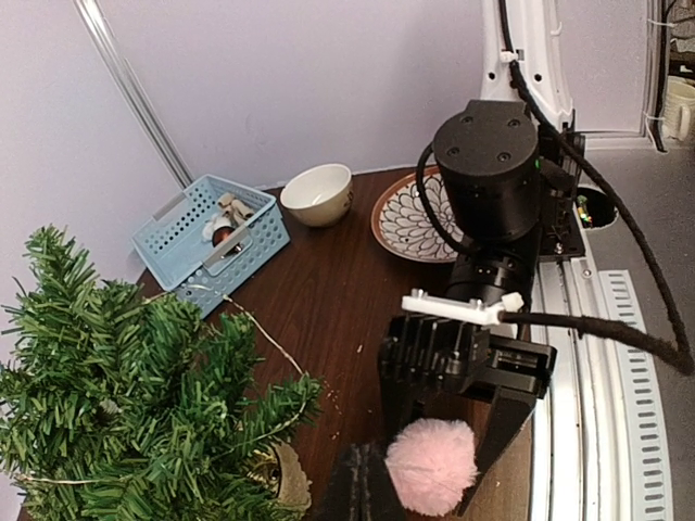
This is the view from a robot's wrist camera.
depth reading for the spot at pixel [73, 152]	21.4 in
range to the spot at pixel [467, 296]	8.3 in
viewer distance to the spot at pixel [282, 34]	21.7 in
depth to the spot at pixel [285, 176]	31.2 in
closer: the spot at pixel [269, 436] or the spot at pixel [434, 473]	the spot at pixel [434, 473]
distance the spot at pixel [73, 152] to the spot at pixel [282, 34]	18.4 in
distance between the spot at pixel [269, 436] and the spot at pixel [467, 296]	5.9 in
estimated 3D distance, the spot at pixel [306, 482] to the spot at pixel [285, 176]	25.7 in
